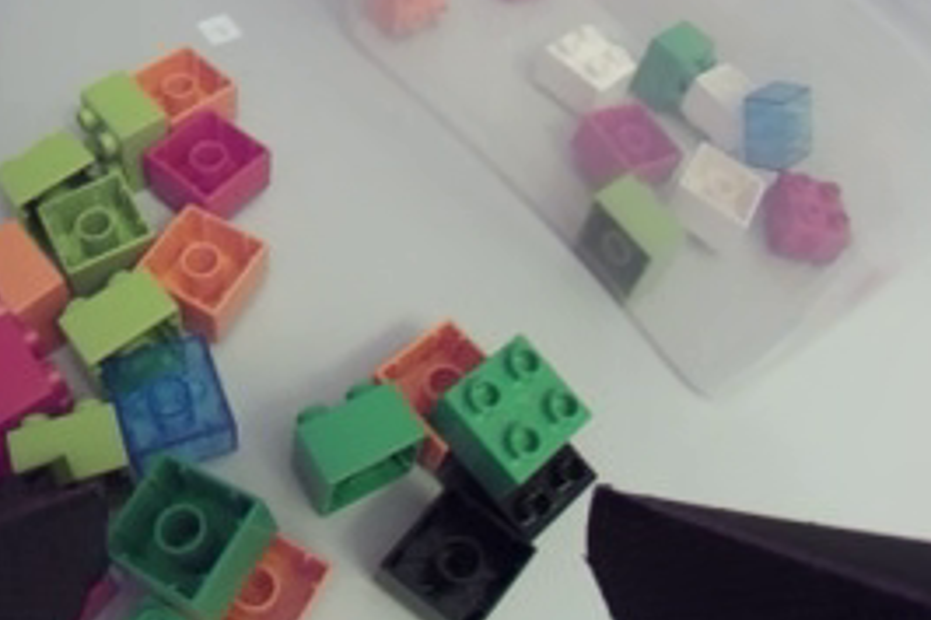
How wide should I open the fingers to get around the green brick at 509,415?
Close to 0.035 meters.
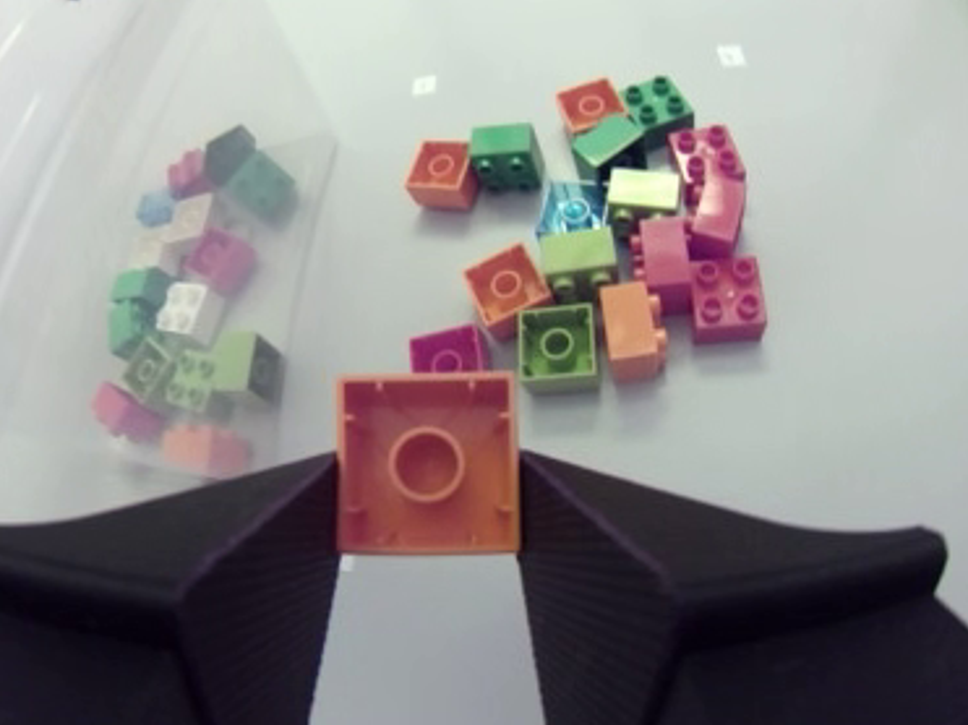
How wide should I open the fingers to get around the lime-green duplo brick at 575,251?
Close to 0.032 meters.
